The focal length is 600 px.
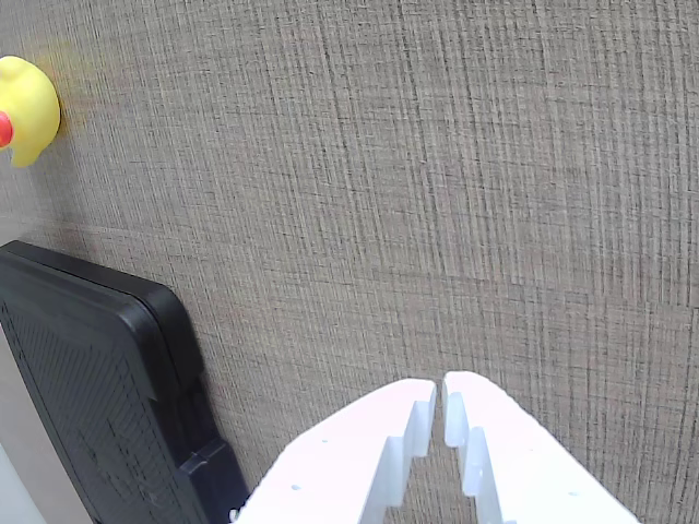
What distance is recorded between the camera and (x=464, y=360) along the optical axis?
13.1cm

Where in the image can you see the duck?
(27,109)
